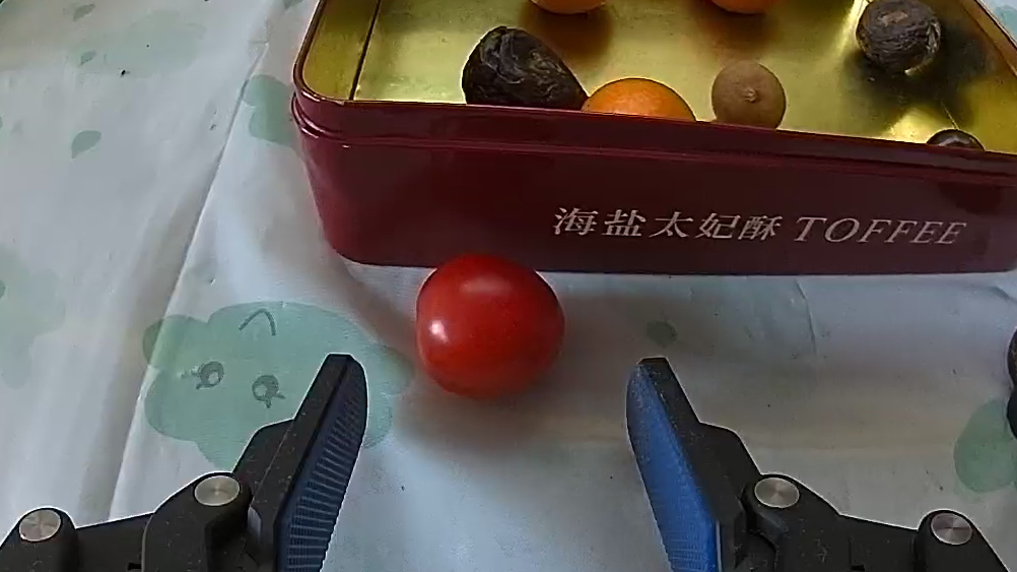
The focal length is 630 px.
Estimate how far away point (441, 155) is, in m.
0.13
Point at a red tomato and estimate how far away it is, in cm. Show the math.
Pixel: (487, 319)
Opposite edges: (416, 326), (563, 326)
Apparent size = 563 - 416 = 147 px
True size ≈ 3.0 cm
Depth = focal length · true size / apparent size = 630 · 3.0 / 147 = 12.9 cm
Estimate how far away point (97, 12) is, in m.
0.23
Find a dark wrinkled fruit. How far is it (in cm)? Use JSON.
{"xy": [510, 67], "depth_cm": 16.5}
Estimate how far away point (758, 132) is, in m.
0.12
